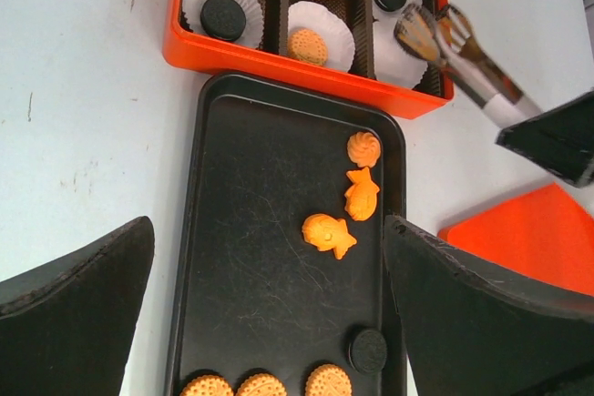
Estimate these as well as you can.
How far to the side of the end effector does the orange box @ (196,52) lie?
Left: 6.4 centimetres.
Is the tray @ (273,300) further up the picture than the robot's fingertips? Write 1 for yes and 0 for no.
0.
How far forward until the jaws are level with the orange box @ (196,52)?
22.6 centimetres.
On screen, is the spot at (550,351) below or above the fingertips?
Below.
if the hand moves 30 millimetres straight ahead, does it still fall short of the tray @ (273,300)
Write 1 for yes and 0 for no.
1
